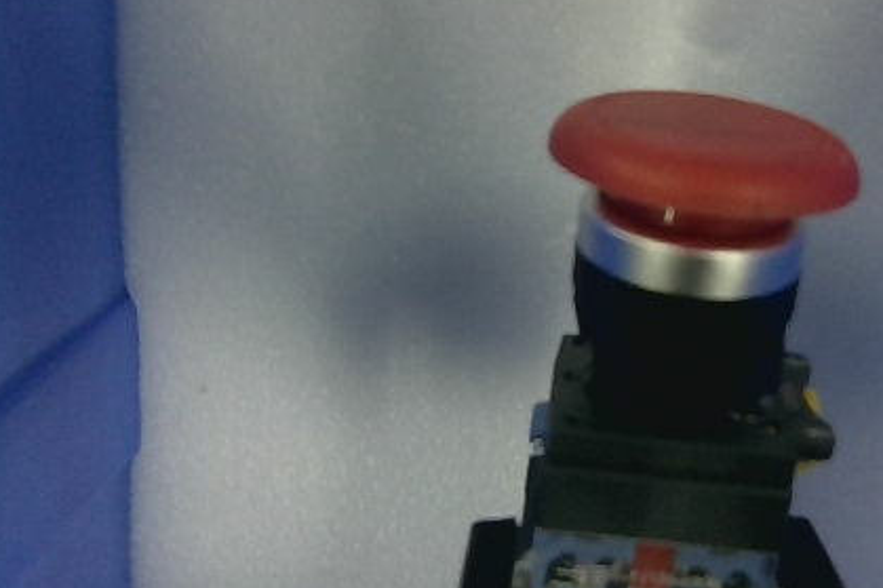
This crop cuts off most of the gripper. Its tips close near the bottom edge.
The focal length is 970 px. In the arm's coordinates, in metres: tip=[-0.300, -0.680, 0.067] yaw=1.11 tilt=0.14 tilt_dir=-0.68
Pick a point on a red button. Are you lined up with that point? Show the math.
Red button: at (702, 161)
Spot straight below the gripper: (641, 583)
Gap right in the picture ≈ 0.007 m
Gap up in the picture ≈ 0.073 m
Picture right, in the arm's axes = (cos(yaw), sin(yaw)) = (cos(1.11), sin(1.11)) = (0.445, 0.896)
Picture up, in the arm's axes = (-sin(yaw), cos(yaw)) = (-0.896, 0.445)
Move = gap right × picture right + gap up × picture up = 0.007 × (0.445, 0.896) + 0.073 × (-0.896, 0.445) = (-0.062, 0.039) m
New position = tip + move = (-0.300, -0.680) + (-0.062, 0.039) = (-0.362, -0.641) m
Distance to move = √((-0.062)² + 0.039²) = 0.073 m
Lined up (within 0.02 m)? 0.073 ≥ 0.02, so no
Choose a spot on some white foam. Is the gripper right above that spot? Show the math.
White foam: at (371, 34)
Spot straight below the gripper: (641, 583)
Gap right in the picture ≈ -0.047 m
Gap up in the picture ≈ 0.088 m
Picture right, in the arm's axes = (cos(yaw), sin(yaw)) = (cos(1.11), sin(1.11)) = (0.445, 0.896)
Picture up, in the arm's axes = (-sin(yaw), cos(yaw)) = (-0.896, 0.445)
Move = gap right × picture right + gap up × picture up = -0.047 × (0.445, 0.896) + 0.088 × (-0.896, 0.445) = (-0.100, -0.003) m
New position = tip + move = (-0.300, -0.680) + (-0.100, -0.003) = (-0.400, -0.683) m
Distance to move = √((-0.100)² + (-0.003)²) = 0.100 m
Lined up (within 0.02 m)? 0.100 ≥ 0.02, so no
